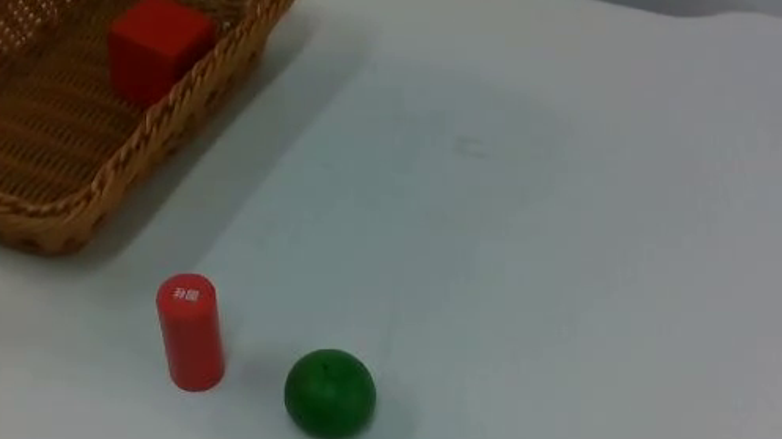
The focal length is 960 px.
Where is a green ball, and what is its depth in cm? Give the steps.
Pixel: (329, 386)
Opposite edges: (285, 394), (375, 394)
Apparent size = 375 - 285 = 90 px
Physical size ≈ 4.2 cm
Distance from the camera = focal length · physical size / apparent size = 960 · 4.2 / 90 = 44.8 cm
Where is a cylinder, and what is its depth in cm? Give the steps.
Pixel: (186, 299)
Opposite edges: (163, 336), (219, 328)
Apparent size = √((219 - 163)² + (336 - 328)²) = 57 px
Physical size ≈ 2.7 cm
Distance from the camera = focal length · physical size / apparent size = 960 · 2.7 / 57 = 45.5 cm
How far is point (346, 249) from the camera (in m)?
0.546
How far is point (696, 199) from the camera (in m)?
0.561
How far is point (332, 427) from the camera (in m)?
0.441
